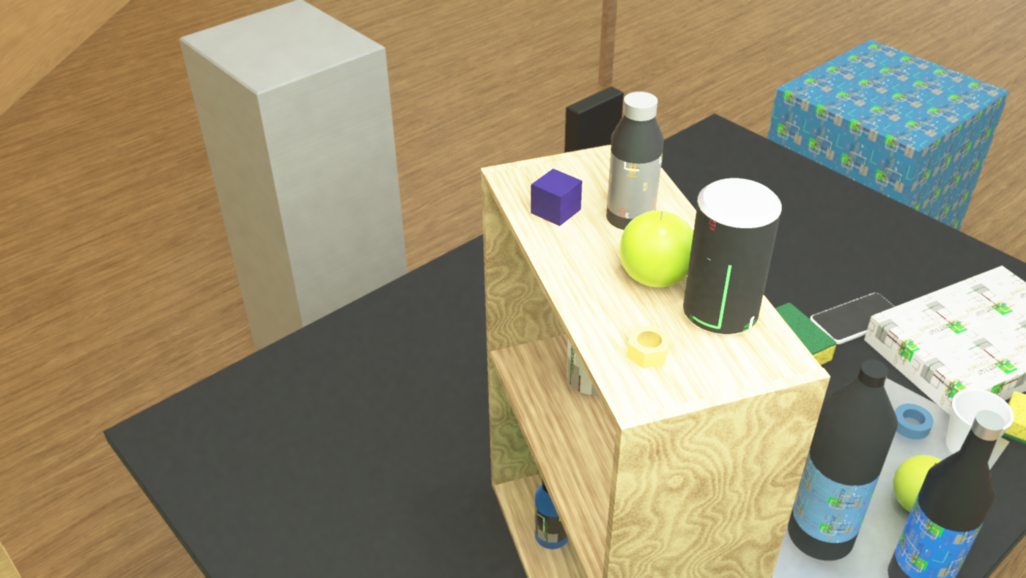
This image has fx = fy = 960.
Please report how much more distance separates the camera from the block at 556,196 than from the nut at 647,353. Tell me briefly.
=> By about 143 mm.
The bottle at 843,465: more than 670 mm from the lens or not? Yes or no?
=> yes
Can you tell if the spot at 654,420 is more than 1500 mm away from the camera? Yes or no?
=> no
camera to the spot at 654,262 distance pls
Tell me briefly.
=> It's roughly 838 mm from the lens.
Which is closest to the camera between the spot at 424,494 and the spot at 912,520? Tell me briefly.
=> The spot at 912,520 is nearer.
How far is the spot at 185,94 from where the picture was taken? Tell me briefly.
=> It's about 3847 mm away.
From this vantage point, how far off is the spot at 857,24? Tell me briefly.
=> Close to 4296 mm.
